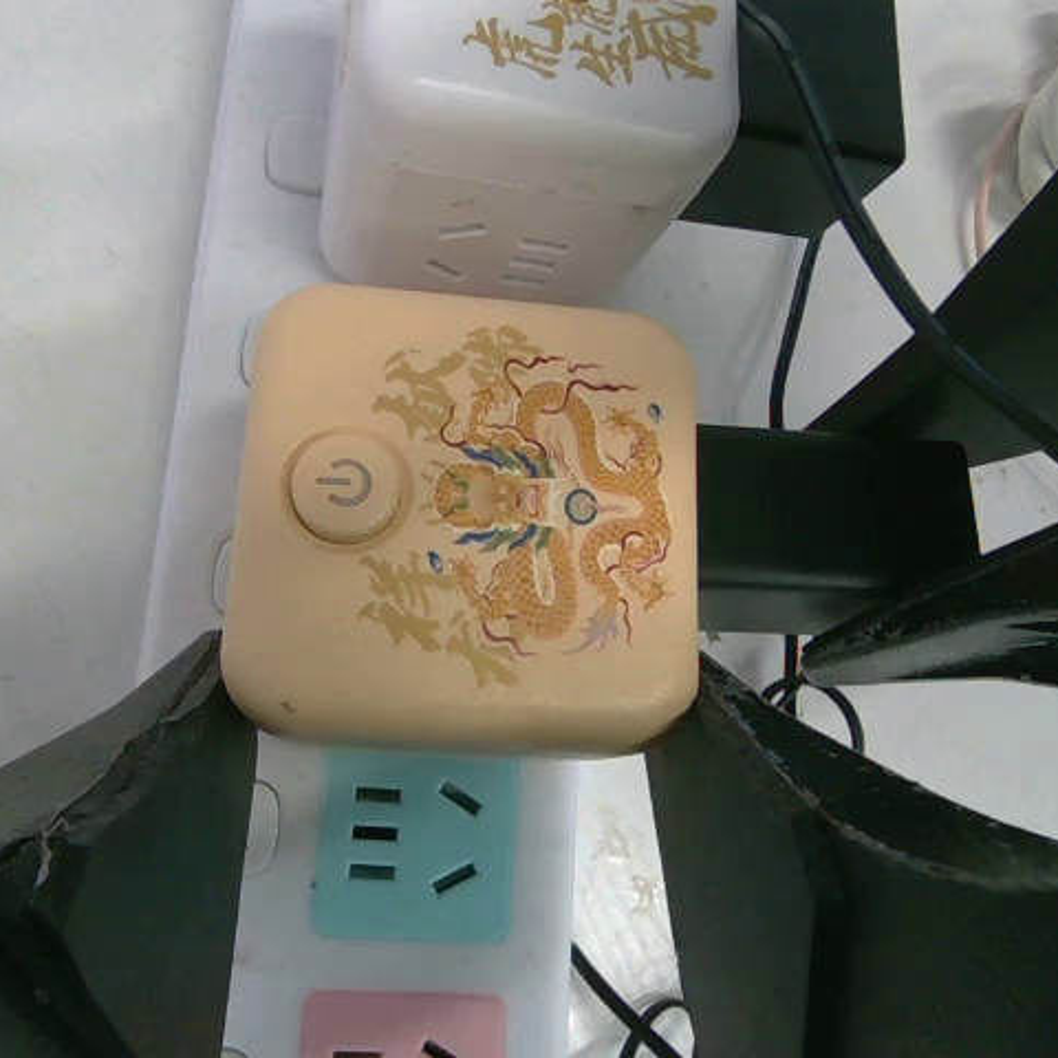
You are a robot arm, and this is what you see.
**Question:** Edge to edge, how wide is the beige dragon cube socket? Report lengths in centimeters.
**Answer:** ~5.7 centimetres.

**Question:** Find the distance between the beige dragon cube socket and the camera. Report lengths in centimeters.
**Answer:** ~11.9 centimetres.

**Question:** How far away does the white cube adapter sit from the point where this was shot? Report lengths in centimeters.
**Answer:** ~13.7 centimetres.

